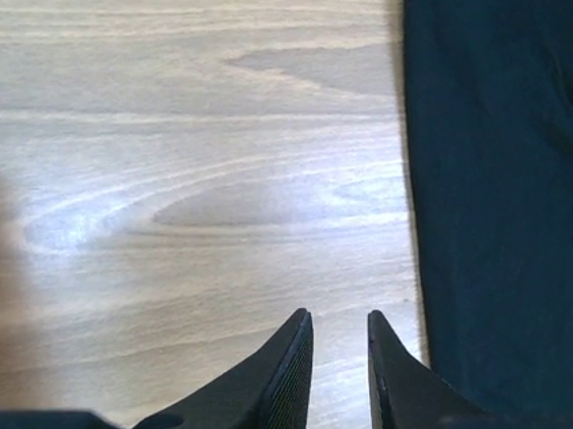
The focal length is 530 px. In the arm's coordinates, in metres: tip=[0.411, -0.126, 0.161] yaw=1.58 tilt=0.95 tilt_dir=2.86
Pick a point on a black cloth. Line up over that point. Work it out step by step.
Black cloth: at (562, 42)
Spot straight below the gripper: (247, 293)
Gap right in the image ≈ 0.200 m
Gap up in the image ≈ 0.159 m
Image right, in the arm's axes = (cos(yaw), sin(yaw)) = (cos(1.58), sin(1.58)) = (-0.009, 1.000)
Image up, in the arm's axes = (-sin(yaw), cos(yaw)) = (-1.000, -0.009)
Move = gap right × image right + gap up × image up = 0.200 × (-0.009, 1.000) + 0.159 × (-1.000, -0.009) = (-0.161, 0.199) m
New position = tip + move = (0.411, -0.126) + (-0.161, 0.199) = (0.250, 0.073) m
Length of the move = √((-0.161)² + 0.199²) = 0.256 m
Lined up already (within 0.02 m)? 0.256 ≥ 0.02, so no
